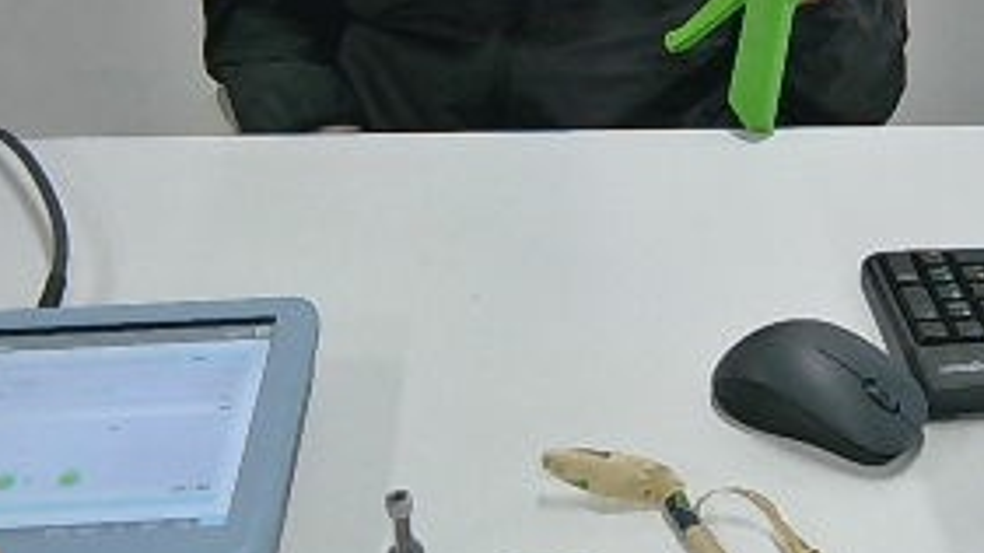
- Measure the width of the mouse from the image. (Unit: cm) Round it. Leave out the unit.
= 6
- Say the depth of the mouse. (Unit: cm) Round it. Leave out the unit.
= 77
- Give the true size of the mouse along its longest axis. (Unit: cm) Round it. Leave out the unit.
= 10
